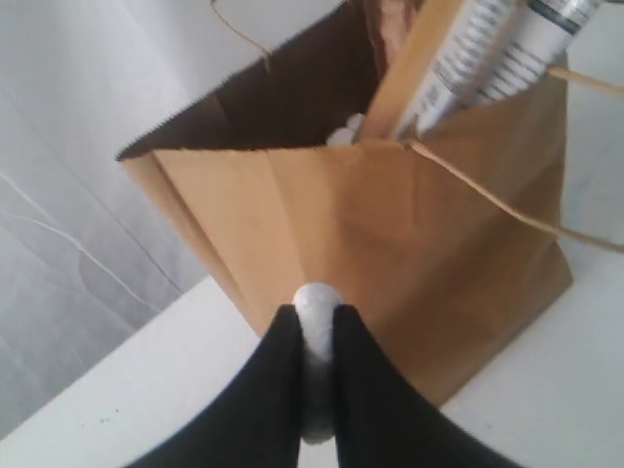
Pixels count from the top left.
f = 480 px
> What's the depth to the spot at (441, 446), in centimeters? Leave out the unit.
6.4
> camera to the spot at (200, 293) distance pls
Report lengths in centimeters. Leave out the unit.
58.5
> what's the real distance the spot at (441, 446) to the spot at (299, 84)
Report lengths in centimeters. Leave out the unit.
27.8
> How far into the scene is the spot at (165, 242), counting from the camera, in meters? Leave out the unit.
0.668
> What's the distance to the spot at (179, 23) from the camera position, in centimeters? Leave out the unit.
52.9
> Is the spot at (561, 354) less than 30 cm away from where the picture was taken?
no
